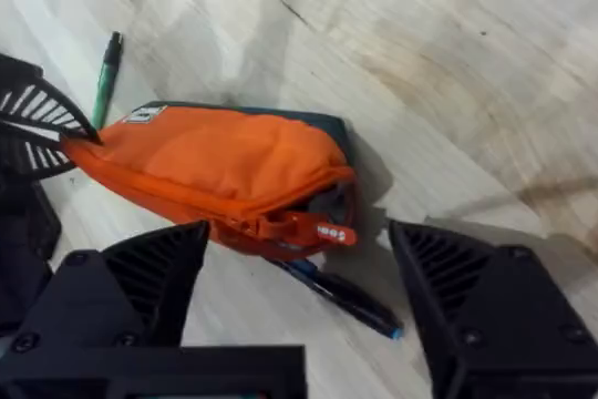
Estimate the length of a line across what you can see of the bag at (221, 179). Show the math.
Actual size: about 17.6 cm
Edges: (83, 169), (354, 190)
Apparent size = sqrt((354 - 83)^2 + (190 - 169)^2) = 272 px
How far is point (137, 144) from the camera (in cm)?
25.8
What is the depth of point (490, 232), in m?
0.21
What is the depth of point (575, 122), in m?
0.19
